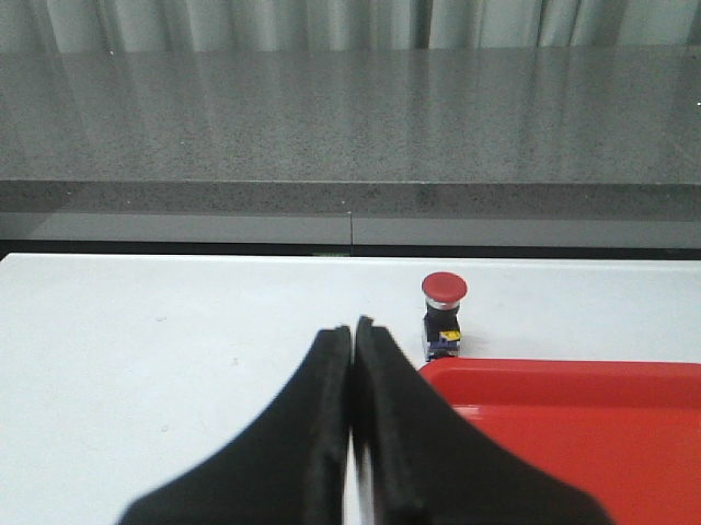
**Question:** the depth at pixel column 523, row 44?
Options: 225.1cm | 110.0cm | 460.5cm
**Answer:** 110.0cm

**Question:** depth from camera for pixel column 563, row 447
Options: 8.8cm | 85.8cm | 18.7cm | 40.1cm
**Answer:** 40.1cm

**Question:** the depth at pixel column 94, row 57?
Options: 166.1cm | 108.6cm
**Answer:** 108.6cm

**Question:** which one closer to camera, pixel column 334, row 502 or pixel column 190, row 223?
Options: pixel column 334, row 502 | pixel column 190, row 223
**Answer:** pixel column 334, row 502

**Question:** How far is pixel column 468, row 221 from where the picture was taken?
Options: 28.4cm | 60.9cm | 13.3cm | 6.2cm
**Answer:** 60.9cm

